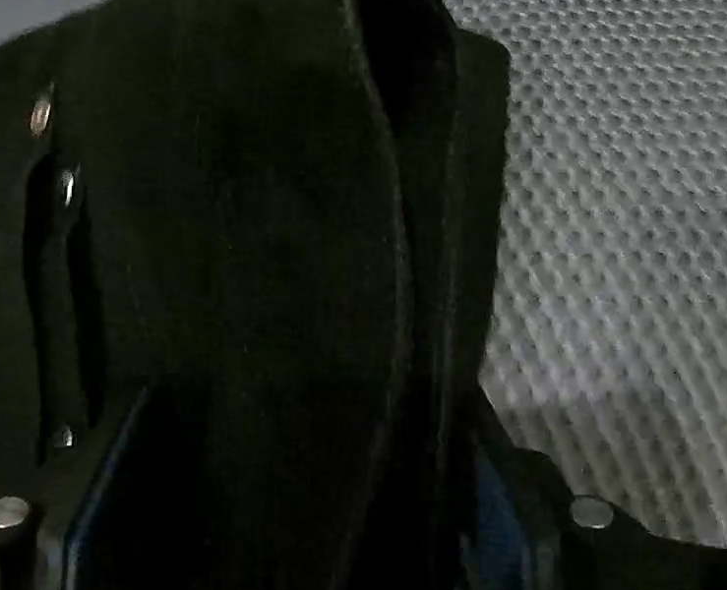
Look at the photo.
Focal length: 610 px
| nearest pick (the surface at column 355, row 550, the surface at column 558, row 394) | the surface at column 355, row 550 |
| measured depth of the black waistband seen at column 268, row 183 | 0.113m |
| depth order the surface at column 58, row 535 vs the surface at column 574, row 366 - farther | the surface at column 574, row 366 |
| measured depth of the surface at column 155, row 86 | 0.125m |
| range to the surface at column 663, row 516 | 0.112m |
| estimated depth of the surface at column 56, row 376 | 0.130m |
